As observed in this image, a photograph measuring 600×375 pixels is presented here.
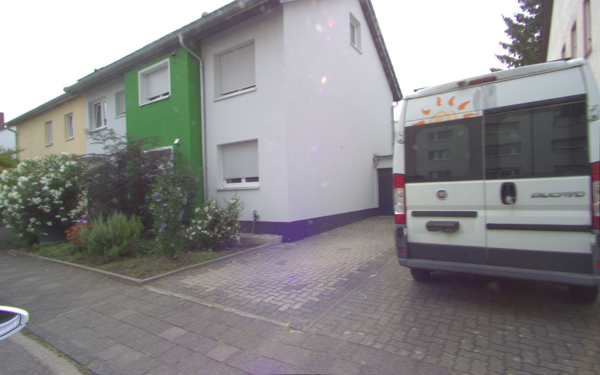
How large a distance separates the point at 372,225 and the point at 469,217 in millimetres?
7462

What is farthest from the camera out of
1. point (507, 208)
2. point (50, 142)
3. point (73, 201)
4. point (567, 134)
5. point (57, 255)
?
point (50, 142)

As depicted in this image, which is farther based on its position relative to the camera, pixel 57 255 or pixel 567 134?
pixel 57 255

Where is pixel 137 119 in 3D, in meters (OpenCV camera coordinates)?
(-5.76, -2.52, 10.85)

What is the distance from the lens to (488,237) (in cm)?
330

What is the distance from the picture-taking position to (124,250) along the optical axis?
6.56m

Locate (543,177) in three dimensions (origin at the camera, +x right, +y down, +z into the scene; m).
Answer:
(2.37, -0.14, 2.99)

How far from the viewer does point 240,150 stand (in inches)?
359

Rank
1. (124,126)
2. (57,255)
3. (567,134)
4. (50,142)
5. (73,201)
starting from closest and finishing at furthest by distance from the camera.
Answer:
(567,134)
(57,255)
(73,201)
(124,126)
(50,142)

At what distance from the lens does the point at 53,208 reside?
8.23 m

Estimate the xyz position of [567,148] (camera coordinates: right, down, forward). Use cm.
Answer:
(252, -40, 290)

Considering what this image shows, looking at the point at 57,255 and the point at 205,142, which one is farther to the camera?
the point at 205,142

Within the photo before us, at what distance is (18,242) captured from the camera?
8.06 metres

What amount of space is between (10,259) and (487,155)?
977cm

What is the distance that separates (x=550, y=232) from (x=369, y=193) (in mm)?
9857

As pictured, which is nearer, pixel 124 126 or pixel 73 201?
pixel 73 201

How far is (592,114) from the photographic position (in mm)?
2778

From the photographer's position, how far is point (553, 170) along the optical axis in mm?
2927

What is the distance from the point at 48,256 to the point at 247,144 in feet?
18.0

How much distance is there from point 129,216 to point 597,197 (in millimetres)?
8874

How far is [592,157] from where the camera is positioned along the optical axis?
2790 mm

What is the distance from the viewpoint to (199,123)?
953cm

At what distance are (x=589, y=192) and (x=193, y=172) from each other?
7592mm
